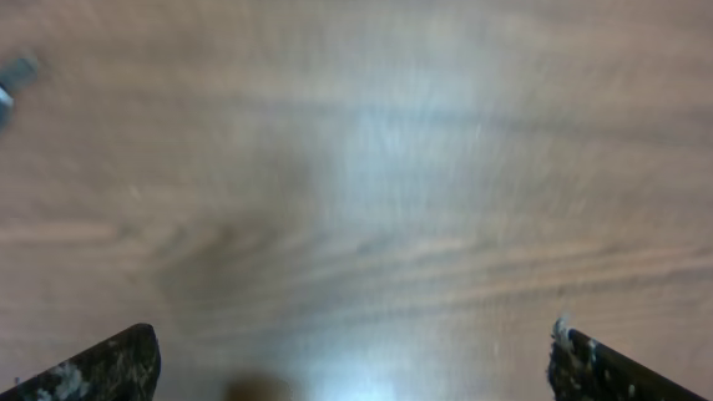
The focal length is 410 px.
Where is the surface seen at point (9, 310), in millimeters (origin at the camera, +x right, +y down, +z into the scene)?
(-232, 74, 268)

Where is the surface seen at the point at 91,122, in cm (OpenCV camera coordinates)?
(-17.8, -5.2, 27.1)

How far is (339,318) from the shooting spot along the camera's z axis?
0.953 feet

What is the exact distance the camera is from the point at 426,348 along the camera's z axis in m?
0.297

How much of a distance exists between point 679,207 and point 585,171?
0.281 feet

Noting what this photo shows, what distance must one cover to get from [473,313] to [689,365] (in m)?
0.187

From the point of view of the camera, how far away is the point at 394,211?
0.293 metres

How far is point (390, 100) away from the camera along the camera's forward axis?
29.1cm

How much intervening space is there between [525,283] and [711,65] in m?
0.226

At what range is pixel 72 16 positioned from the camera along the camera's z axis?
0.882 feet

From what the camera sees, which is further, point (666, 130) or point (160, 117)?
point (666, 130)

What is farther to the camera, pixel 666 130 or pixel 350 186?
pixel 666 130

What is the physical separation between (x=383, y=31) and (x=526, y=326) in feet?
0.798

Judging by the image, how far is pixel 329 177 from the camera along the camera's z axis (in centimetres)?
28.8

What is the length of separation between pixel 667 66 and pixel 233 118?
1.086 feet

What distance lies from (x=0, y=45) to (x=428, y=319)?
0.345m

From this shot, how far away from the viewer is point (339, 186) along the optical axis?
0.289 meters

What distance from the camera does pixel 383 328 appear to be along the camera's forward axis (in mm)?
294

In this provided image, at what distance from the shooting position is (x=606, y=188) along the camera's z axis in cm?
30.8

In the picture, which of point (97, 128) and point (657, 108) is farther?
point (657, 108)

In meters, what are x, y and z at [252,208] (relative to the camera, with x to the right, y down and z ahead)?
(-0.073, 0.006, 0.283)
